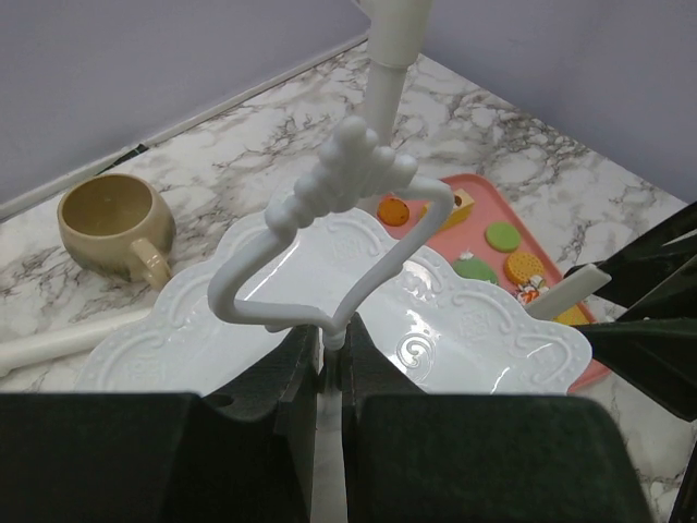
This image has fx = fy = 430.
Where does the cookie at x=502, y=236 sit, left or right, with respect to the gripper?
1. right
2. left
1
How long is a straight line from the fingertips to the small orange round pastry at x=521, y=266?
1. 70.2 centimetres
2. 41.9 centimetres
2
Need to know: does aligning with the pink tray at x=465, y=236 require a leftward move of the jaws?
1. No
2. Yes
1
Quick one: depth of the pink tray at x=465, y=236?
1. 54.1 centimetres
2. 34.2 centimetres
3. 21.6 centimetres
1
How far forward of the tool tip is the cookie at x=502, y=236, along the tool axis?
1. 29.4 centimetres
2. 14.1 centimetres
1
